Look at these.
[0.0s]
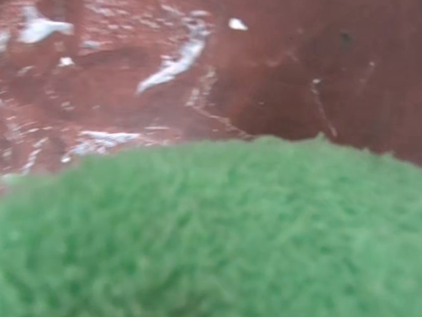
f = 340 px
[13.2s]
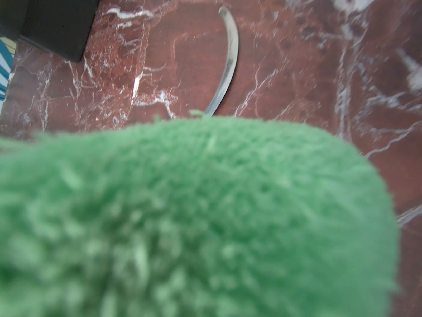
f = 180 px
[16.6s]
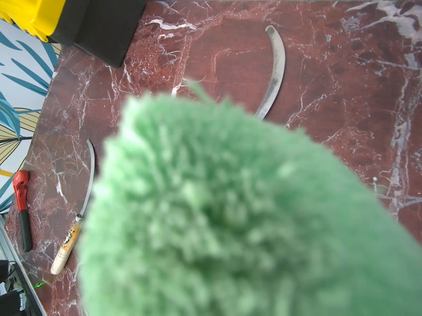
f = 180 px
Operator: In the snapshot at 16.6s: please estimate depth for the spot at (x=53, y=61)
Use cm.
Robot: 52.0 cm.
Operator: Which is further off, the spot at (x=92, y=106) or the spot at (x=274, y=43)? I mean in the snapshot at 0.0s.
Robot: The spot at (x=92, y=106).
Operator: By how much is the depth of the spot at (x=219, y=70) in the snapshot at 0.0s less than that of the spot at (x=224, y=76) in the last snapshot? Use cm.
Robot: 14.2 cm.
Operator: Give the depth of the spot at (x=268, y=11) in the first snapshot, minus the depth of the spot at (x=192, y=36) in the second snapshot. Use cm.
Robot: -13.9 cm.
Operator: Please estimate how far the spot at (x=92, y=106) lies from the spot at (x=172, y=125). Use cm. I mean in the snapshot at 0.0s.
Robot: 3.8 cm.
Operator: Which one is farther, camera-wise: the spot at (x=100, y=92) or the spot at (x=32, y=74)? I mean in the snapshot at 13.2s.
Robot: The spot at (x=32, y=74).
